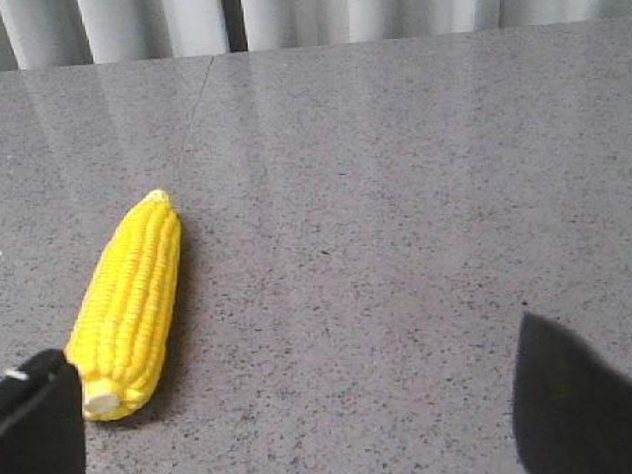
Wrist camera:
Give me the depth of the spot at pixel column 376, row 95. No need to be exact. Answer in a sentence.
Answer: From the look of it, the spot at pixel column 376, row 95 is 62 cm from the camera.
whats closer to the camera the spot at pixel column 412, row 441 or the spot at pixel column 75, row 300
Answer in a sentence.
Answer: In the comparison between the spot at pixel column 412, row 441 and the spot at pixel column 75, row 300, the closer to the camera is the spot at pixel column 412, row 441.
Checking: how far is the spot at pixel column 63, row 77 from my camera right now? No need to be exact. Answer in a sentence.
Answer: From the viewpoint of this photo, the spot at pixel column 63, row 77 is 72 cm away.
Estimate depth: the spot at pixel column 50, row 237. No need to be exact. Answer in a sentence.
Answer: In camera coordinates, the spot at pixel column 50, row 237 has a depth of 49 cm.
